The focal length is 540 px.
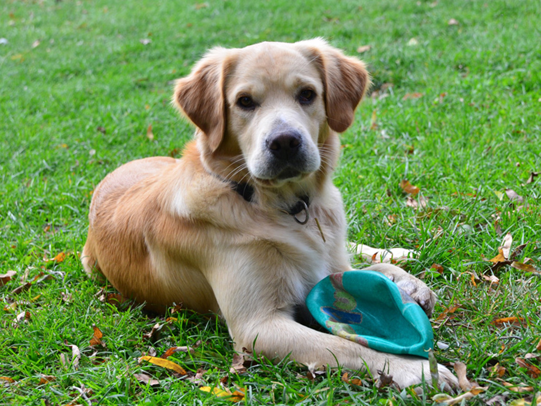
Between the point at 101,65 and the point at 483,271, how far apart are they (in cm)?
762

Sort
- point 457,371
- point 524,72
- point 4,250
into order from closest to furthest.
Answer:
point 457,371 → point 4,250 → point 524,72

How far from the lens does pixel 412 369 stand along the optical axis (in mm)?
2326

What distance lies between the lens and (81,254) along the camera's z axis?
4027 millimetres

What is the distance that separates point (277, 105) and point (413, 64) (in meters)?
4.43

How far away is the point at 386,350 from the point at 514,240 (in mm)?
1410

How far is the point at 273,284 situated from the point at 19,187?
3.54 metres

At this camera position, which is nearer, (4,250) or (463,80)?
(4,250)

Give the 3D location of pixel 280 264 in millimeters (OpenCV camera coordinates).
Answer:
(51, 320, 2812)

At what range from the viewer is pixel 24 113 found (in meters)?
7.33

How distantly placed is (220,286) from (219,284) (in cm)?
1

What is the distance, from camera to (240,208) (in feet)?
9.54

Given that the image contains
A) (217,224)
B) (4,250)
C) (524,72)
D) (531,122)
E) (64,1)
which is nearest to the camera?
(217,224)

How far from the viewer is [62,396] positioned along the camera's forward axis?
256 centimetres

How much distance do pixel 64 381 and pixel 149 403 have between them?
549 millimetres

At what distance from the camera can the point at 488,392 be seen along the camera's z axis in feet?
7.23

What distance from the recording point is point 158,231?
3092 millimetres

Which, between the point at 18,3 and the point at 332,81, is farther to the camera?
the point at 18,3

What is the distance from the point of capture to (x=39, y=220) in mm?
4707

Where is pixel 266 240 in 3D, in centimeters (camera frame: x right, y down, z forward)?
(-2, 20, 282)

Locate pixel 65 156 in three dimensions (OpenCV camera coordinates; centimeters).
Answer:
(-230, -52, 602)

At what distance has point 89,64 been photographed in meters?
9.08

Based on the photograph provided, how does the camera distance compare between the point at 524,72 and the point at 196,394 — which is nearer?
the point at 196,394
